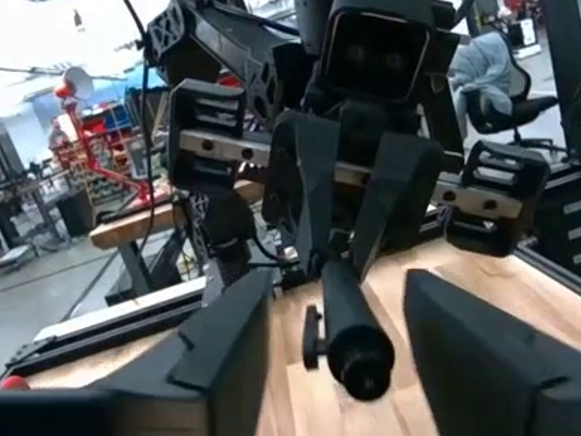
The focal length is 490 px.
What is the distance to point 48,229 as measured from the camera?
521.5cm

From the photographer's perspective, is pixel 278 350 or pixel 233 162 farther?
pixel 278 350

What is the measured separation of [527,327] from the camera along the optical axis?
0.08 m

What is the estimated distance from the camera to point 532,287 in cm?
53.3

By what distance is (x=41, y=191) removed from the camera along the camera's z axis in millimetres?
5103

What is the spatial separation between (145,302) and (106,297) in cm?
135.7

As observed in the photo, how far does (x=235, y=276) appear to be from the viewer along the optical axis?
737 millimetres

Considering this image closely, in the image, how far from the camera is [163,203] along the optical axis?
1.74 metres

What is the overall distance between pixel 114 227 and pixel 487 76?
2749 mm

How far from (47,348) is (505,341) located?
2.732 ft

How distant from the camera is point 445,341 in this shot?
0.08 meters

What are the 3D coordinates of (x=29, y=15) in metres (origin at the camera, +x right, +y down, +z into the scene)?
(-2.507, -1.944, 4.620)

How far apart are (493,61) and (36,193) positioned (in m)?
4.52

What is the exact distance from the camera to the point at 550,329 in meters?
0.46

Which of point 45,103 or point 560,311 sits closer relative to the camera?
point 560,311

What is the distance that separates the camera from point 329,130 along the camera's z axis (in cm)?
21.3

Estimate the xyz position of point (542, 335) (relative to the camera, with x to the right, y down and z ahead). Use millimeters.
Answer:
(39, 18, 73)

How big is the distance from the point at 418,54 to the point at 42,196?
219.25 inches

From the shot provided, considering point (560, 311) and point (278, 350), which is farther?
point (278, 350)

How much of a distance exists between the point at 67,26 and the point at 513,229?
5.40 meters

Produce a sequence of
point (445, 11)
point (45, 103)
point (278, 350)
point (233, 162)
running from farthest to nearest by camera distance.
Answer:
point (45, 103) → point (278, 350) → point (233, 162) → point (445, 11)

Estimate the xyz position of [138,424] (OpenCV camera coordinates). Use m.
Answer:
(-0.012, 0.017, 0.039)

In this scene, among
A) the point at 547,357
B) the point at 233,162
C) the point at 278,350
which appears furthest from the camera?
the point at 278,350
